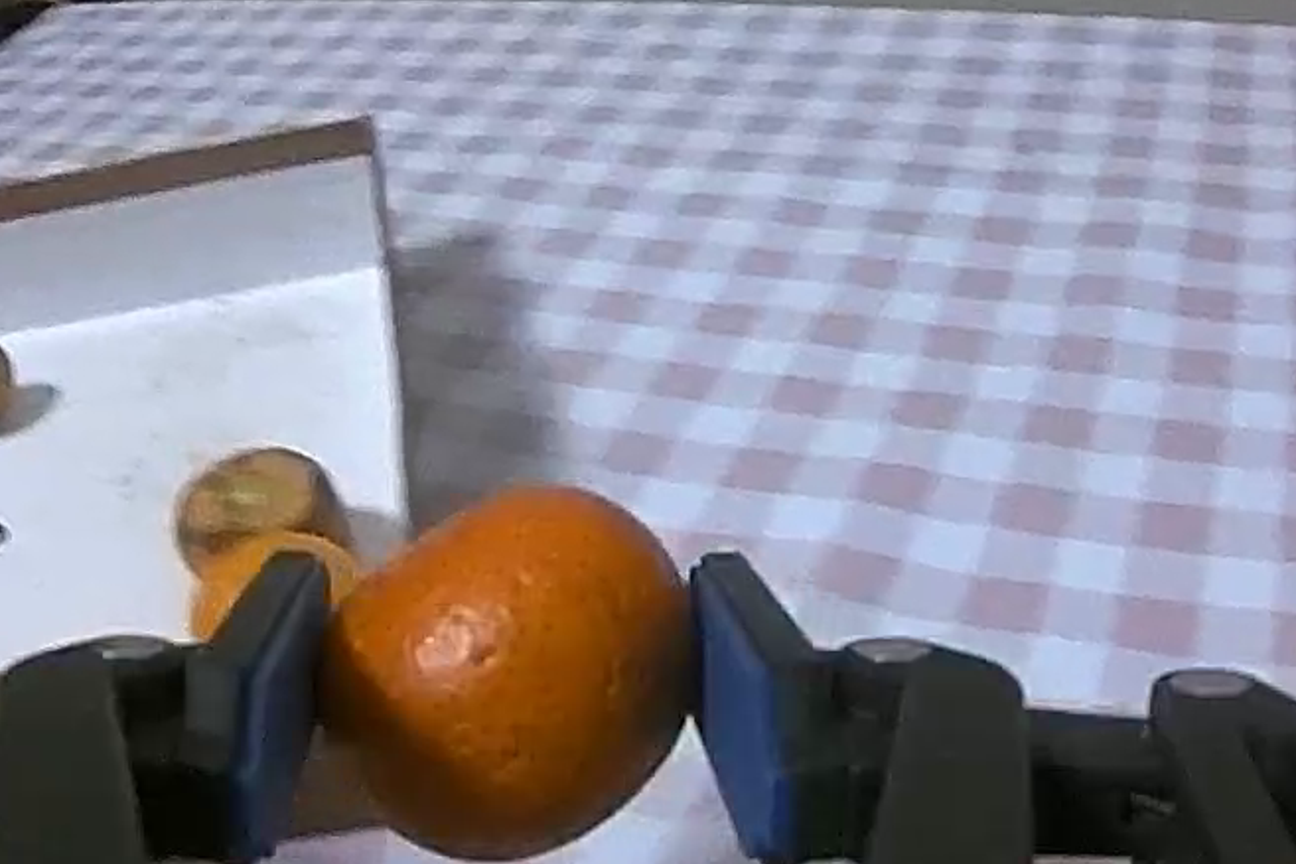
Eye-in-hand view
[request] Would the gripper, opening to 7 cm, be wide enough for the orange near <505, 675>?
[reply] Yes.
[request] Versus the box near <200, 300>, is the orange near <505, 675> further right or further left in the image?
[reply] Right.
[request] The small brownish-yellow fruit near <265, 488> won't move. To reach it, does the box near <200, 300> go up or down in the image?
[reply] Down.
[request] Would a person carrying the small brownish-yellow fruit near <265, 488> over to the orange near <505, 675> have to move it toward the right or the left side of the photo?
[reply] Right.
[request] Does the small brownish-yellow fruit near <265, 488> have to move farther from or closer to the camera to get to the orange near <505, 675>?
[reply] Closer.
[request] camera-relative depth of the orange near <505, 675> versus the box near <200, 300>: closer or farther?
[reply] Closer.
